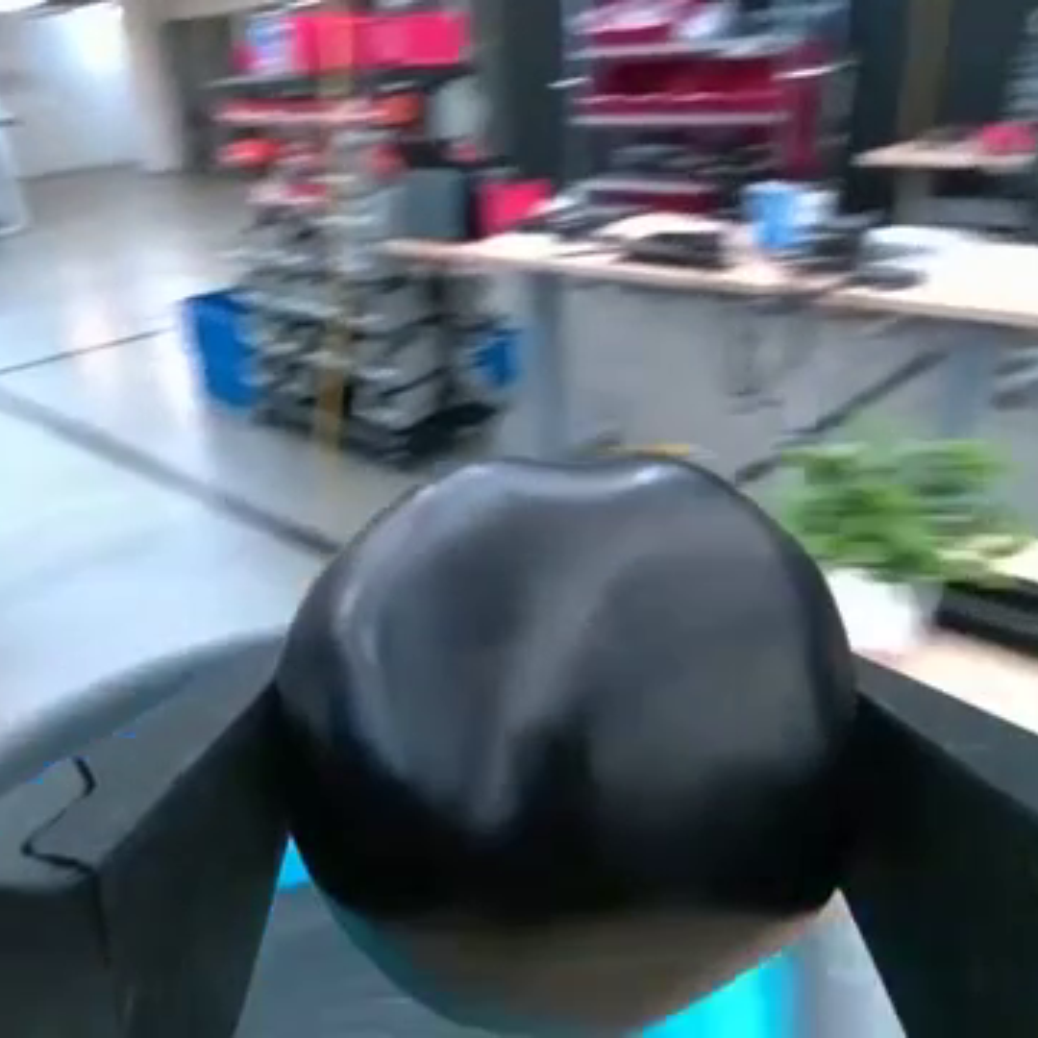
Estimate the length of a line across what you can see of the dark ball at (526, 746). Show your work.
Actual span ~ 5.2 cm
Edge pixels: (282, 752), (847, 740)
Apparent span = sqrt((847 - 282)**2 + (752 - 740)**2) = 565 px
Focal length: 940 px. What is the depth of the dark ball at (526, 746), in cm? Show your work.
Depth = focal length * actual span / apparent span = 940 * 5.2 / 565 = 8.7 cm
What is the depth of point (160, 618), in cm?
247.2
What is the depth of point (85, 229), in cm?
554.9
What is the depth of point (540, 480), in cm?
8.9
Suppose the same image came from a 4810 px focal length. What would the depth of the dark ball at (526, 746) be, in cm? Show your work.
Depth = focal length * actual span / apparent span = 4810 * 5.2 / 565 = 44.3 cm
